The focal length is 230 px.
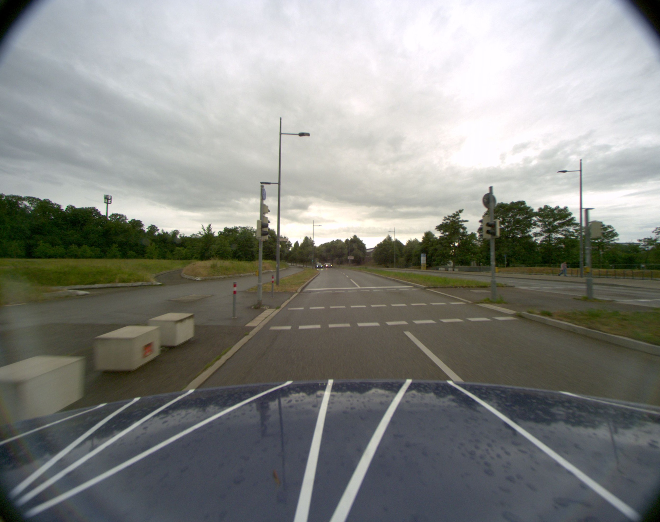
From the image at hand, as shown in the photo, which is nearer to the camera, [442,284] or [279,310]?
[279,310]

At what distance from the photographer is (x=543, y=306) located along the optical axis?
854 cm

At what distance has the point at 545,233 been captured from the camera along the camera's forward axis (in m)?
42.0

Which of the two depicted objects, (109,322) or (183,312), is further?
(183,312)

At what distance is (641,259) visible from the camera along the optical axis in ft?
162

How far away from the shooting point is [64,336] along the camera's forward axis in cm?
492

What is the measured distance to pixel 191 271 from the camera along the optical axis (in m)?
19.9

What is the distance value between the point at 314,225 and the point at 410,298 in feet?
129

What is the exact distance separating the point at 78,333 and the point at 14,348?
914 mm

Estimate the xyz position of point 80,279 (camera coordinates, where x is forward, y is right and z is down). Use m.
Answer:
(12.08, -13.10, 0.81)

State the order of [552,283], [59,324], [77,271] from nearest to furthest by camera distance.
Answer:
1. [59,324]
2. [77,271]
3. [552,283]

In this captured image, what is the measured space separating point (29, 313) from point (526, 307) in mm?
15898

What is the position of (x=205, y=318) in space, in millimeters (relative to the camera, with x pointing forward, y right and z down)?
(6649, -3606, 1579)

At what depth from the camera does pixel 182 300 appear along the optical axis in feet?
30.8

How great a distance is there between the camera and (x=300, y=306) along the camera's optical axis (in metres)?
8.77

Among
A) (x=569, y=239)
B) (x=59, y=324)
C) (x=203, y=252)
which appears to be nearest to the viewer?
(x=59, y=324)

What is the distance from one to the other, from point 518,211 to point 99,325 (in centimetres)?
6147

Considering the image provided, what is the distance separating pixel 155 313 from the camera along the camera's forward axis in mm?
7147

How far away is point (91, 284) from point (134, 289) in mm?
1788

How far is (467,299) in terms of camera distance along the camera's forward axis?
10236 mm

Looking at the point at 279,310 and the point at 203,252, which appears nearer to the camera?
the point at 279,310

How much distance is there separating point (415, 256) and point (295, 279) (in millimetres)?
43605

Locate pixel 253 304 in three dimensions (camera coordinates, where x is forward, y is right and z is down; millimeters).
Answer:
(7695, -2582, 1367)
